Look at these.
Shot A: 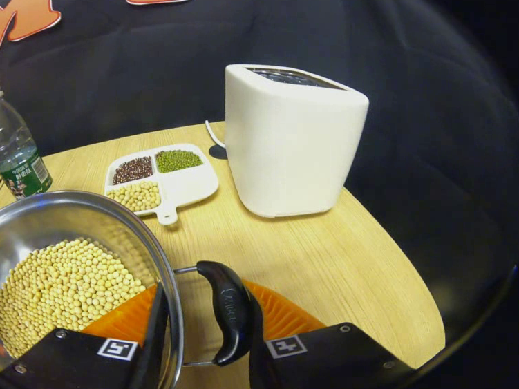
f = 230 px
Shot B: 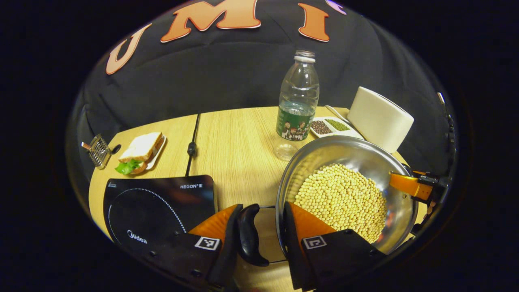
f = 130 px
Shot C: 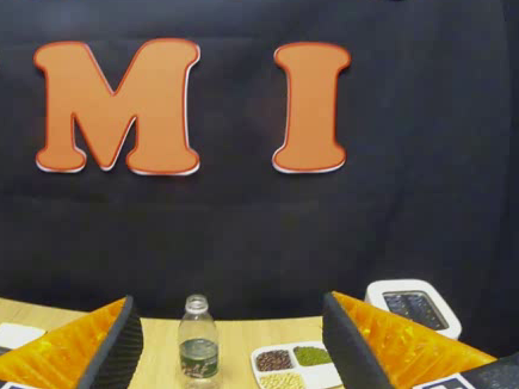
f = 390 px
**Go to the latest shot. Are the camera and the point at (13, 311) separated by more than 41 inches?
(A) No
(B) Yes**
A

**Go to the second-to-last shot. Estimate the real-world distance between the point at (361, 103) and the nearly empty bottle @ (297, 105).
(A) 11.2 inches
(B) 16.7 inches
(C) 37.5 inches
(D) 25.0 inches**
A

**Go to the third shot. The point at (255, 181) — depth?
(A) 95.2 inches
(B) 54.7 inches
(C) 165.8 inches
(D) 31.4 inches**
D

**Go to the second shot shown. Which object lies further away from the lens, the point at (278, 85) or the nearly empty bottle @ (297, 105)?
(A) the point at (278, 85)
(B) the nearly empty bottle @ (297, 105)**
A

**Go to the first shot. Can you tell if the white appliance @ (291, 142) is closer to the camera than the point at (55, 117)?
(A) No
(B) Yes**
B

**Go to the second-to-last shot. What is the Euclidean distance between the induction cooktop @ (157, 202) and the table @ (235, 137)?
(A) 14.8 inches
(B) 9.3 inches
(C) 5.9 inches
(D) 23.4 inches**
B

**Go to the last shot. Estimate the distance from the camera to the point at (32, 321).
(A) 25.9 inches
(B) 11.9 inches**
A

